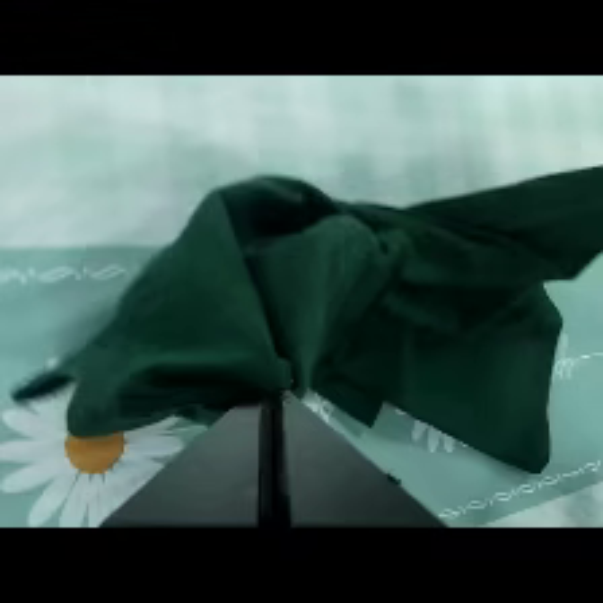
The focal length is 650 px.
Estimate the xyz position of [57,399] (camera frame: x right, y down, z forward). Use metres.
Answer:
(-0.139, 0.055, 0.403)

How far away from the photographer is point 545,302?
0.614m

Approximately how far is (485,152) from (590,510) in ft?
1.237

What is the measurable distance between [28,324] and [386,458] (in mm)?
297

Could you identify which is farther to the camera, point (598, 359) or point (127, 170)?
point (598, 359)

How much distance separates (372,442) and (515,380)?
0.160m

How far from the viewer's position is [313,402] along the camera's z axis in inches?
19.62

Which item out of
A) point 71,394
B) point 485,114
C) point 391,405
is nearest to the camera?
point 71,394

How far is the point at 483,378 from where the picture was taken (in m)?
0.570

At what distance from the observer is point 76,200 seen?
1.415 ft

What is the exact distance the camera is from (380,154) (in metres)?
0.578

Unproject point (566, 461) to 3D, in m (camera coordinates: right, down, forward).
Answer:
(0.285, 0.150, 0.645)

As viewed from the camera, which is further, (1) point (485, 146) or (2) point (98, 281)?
(1) point (485, 146)

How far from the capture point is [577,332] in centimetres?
68.5

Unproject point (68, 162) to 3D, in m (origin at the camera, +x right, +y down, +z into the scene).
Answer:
(-0.142, -0.100, 0.433)

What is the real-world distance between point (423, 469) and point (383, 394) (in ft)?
0.285

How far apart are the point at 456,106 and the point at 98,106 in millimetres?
359

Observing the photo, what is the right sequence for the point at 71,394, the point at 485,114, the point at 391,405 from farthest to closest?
the point at 485,114 > the point at 391,405 > the point at 71,394

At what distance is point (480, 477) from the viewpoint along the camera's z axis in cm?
58.3

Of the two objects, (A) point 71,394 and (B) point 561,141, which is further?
(B) point 561,141

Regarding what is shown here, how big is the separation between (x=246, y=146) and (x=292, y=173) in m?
0.044

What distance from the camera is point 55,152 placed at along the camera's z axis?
429 millimetres

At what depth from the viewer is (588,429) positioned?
0.670 m
